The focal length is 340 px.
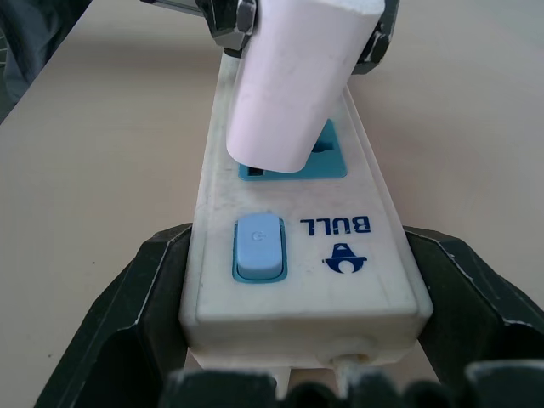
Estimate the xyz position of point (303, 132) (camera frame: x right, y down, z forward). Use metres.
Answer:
(0.009, -0.019, 0.089)

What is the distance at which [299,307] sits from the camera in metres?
0.07

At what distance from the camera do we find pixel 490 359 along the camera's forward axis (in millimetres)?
61

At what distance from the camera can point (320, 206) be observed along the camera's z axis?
0.09m

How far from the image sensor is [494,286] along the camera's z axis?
6.3 cm

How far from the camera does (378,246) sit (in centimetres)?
8.4

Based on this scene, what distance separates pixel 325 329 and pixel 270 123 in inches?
2.04

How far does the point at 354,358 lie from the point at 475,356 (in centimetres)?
2.8

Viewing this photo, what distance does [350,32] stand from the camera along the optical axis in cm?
7.2

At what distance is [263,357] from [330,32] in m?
0.08

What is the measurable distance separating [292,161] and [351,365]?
5.5 centimetres

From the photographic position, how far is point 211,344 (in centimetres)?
7.7

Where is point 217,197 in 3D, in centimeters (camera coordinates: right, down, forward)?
(-1.5, -0.2, 9.7)

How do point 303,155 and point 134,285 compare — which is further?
point 303,155

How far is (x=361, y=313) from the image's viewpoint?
7.2 centimetres

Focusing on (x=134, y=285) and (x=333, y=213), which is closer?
(x=134, y=285)

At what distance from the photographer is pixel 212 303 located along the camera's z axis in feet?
0.24

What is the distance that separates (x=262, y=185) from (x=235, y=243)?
0.02 metres

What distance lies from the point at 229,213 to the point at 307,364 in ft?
0.14

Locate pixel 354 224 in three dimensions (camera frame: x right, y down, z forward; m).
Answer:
(0.023, 0.005, 0.089)
